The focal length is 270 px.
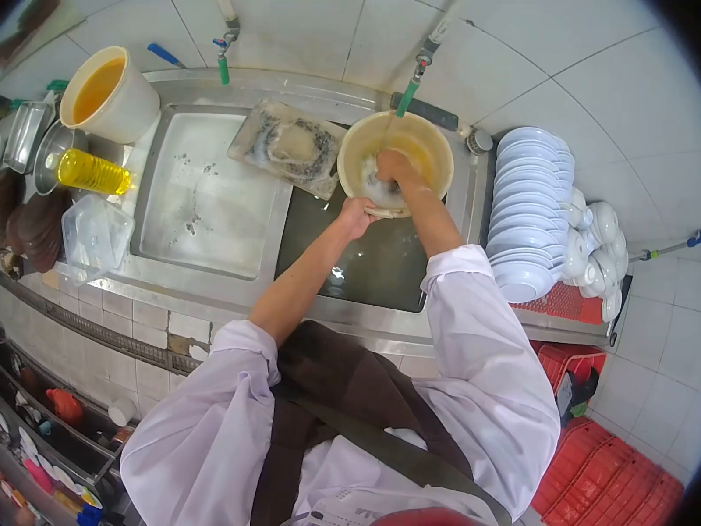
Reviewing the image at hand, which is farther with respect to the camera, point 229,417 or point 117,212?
point 117,212

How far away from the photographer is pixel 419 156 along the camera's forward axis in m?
0.662

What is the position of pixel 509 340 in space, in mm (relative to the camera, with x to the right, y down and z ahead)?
(169, 79, 240)

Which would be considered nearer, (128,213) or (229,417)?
(229,417)

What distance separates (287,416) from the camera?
0.230 meters

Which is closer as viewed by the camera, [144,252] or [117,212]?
[117,212]

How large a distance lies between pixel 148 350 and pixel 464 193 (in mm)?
2069

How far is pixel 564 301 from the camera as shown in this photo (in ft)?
2.740

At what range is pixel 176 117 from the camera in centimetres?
61.3

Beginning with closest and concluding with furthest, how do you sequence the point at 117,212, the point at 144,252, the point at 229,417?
1. the point at 229,417
2. the point at 117,212
3. the point at 144,252

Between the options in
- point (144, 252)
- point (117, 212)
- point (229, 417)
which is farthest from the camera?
point (144, 252)

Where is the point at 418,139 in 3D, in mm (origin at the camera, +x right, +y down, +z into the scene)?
(174, -306, 608)

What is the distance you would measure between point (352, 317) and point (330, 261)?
294 millimetres

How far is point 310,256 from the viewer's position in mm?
482

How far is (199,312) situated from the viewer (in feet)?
2.007

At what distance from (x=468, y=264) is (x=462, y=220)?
42.5 cm

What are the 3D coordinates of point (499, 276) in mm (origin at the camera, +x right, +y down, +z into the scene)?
(395, 32, 638)

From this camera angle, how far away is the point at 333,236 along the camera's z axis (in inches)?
20.26

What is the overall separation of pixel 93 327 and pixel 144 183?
173.1 centimetres

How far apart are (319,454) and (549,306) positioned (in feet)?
3.311

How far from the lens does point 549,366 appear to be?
106.7cm

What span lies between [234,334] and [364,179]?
0.506m

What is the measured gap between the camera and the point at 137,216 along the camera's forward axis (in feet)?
1.903
